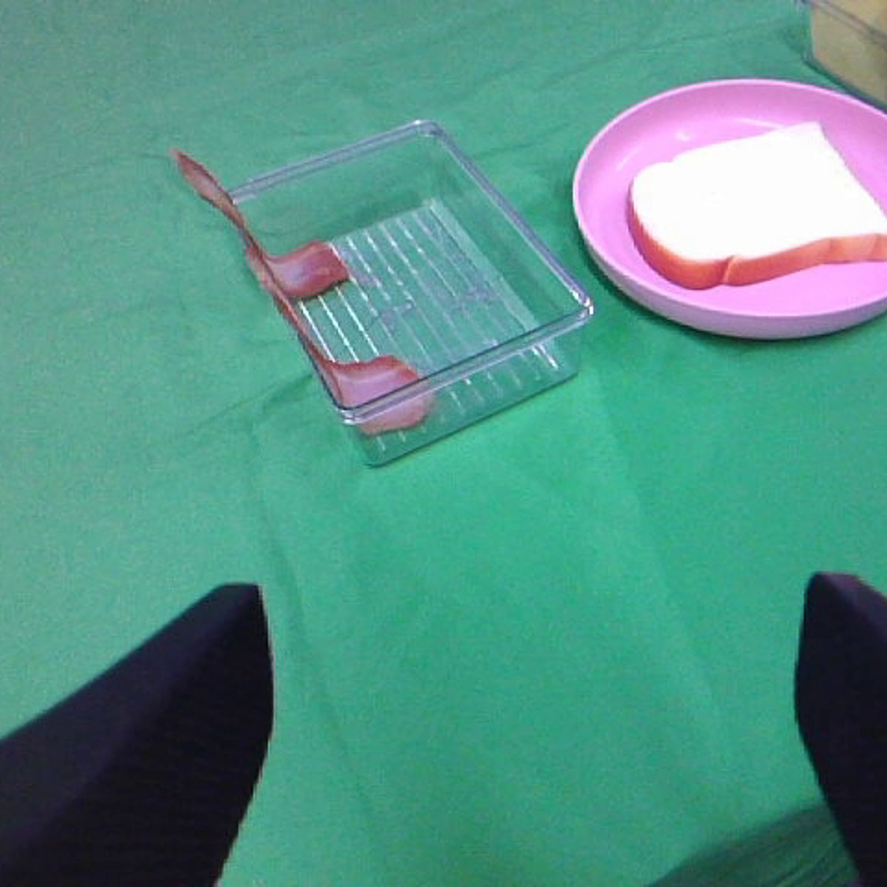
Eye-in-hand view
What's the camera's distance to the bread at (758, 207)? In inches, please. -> Approximately 20.1 in.
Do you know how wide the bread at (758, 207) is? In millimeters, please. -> Approximately 132 mm.
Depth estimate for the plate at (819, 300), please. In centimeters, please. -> Approximately 49.3 cm.
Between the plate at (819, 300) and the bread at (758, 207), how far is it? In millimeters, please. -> Approximately 63 mm.
